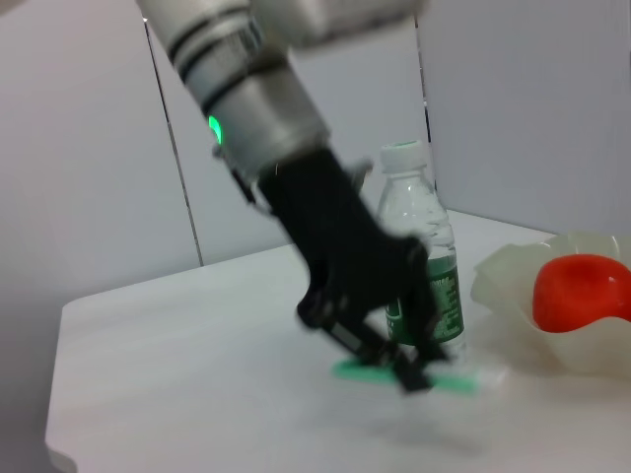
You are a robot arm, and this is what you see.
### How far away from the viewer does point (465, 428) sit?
approximately 39.1 cm

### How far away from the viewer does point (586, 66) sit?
approximately 63.6 cm

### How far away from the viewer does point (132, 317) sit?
approximately 70.9 cm

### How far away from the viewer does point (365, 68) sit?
approximately 91.2 cm

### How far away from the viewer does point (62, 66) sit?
approximately 77.6 cm

